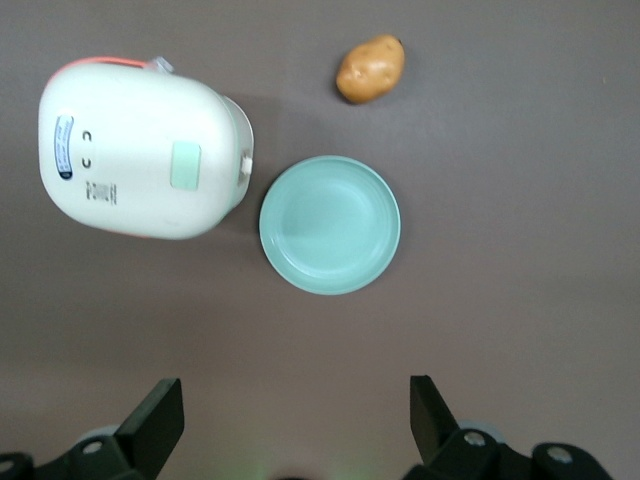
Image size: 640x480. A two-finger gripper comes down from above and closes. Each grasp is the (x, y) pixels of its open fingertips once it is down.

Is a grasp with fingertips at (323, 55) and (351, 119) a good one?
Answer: No

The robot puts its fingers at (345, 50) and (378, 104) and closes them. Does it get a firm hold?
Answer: Yes

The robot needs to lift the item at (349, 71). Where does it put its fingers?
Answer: [[356, 38], [383, 104]]

